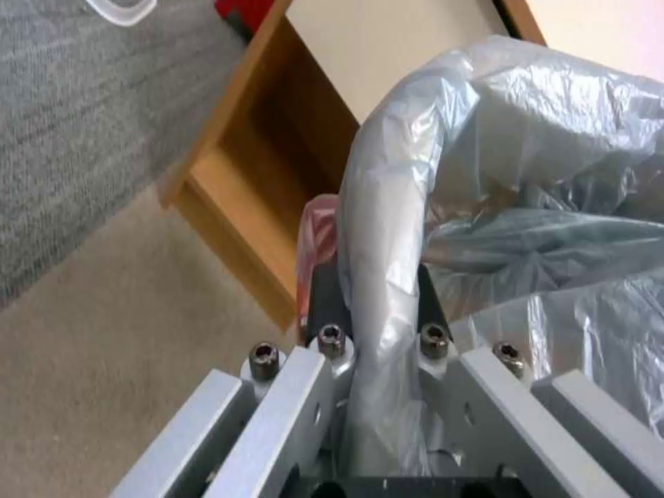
the spot at [72, 360] camera distance	13 inches
the spot at [312, 126] camera distance	27 inches
the spot at [292, 142] camera distance	26 inches
the spot at [151, 114] camera distance	21 inches
the spot at [125, 174] camera distance	18 inches
the spot at [169, 261] camera distance	18 inches
the spot at [155, 30] camera depth	24 inches
3D distance between the spot at [72, 360] and the spot at [169, 261]	6 inches
